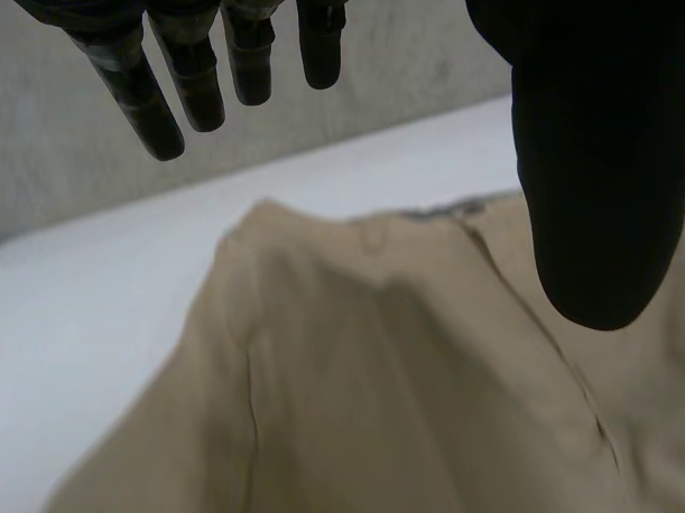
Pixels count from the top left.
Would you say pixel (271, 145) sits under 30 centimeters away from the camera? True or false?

false

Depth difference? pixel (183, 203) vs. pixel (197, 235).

about 13.4 centimeters

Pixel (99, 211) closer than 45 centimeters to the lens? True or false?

false

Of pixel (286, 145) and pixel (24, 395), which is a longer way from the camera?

pixel (286, 145)

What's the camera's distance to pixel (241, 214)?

about 51.6 centimeters

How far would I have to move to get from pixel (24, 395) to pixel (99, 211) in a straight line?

about 46.4 centimeters

